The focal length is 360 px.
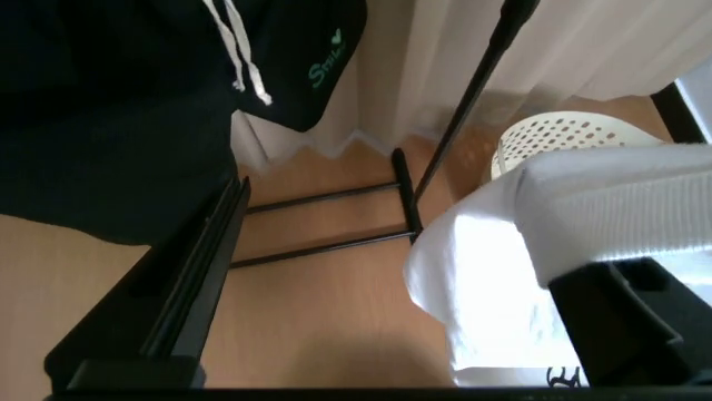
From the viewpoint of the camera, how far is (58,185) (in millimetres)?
286

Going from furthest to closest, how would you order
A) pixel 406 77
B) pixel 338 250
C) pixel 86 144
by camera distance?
1. pixel 338 250
2. pixel 406 77
3. pixel 86 144

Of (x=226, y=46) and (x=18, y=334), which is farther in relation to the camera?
(x=18, y=334)

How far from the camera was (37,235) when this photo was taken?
3.643ft

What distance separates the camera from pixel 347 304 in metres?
1.081

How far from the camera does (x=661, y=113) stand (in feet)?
4.295

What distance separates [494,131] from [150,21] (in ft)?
3.989

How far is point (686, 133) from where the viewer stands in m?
1.238

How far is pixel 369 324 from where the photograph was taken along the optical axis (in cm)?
106.0

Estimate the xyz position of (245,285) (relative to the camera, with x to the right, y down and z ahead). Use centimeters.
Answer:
(-33.0, 25.7, 110.2)

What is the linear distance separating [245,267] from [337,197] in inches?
14.40

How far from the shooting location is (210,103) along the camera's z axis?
0.350m

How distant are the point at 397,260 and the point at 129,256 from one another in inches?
32.67

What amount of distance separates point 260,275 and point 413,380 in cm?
53.9

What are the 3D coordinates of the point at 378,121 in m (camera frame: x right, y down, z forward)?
(0.077, -0.242, 1.093)

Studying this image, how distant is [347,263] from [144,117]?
88.6 centimetres

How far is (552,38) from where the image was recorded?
0.786m

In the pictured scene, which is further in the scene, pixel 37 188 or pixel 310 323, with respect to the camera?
pixel 310 323

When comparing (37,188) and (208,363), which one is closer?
(37,188)

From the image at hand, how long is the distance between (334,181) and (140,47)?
963 millimetres

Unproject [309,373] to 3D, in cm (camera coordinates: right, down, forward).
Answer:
(-12.2, 48.2, 100.7)

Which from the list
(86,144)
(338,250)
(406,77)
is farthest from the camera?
(338,250)

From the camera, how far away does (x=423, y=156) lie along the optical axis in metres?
1.242
